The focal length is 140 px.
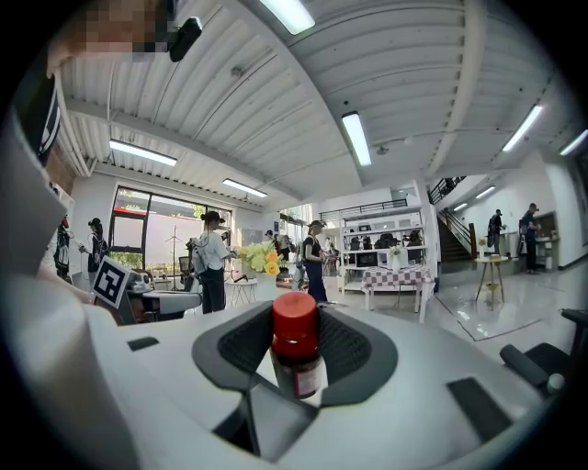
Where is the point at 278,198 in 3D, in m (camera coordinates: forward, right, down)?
(4.716, -0.524, -1.138)

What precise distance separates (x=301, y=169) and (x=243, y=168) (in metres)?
1.28

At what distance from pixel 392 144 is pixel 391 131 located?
0.36 metres

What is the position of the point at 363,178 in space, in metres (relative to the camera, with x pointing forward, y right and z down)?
(3.367, 1.864, -1.424)

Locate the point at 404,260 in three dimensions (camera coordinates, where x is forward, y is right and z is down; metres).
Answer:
(1.528, 1.463, 0.381)

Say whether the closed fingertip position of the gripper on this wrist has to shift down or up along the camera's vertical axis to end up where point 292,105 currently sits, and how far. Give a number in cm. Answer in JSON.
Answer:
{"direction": "up", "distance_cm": 172.6}

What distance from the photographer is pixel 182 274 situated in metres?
2.45

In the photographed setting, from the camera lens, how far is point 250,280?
6.465 feet

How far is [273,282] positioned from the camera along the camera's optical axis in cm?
45.4

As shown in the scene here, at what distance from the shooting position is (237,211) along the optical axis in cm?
457.8

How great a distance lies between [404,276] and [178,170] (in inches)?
182.99

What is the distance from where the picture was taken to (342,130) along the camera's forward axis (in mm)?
1879

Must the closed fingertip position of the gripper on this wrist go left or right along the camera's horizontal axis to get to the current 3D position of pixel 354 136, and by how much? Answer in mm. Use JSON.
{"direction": "right", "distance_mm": 814}

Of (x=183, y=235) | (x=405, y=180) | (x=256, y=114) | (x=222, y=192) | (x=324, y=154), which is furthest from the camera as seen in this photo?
(x=222, y=192)

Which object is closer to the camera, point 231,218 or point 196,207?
point 196,207

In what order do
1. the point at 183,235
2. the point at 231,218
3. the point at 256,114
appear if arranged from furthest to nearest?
the point at 231,218 → the point at 183,235 → the point at 256,114

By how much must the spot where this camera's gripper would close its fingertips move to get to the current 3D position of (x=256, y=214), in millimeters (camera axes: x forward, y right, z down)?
(5034, -1404, -705)

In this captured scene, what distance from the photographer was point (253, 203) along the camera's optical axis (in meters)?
5.04

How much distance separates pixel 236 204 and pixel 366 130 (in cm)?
425.9

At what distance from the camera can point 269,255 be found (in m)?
0.42

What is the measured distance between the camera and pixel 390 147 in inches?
82.98

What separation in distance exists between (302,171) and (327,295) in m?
3.02

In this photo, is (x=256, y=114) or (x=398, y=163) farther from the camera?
(x=398, y=163)

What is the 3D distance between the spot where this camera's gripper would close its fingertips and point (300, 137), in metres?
2.56

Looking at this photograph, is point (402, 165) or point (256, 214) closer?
point (402, 165)

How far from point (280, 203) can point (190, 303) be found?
481.3cm

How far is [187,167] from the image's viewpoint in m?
2.51
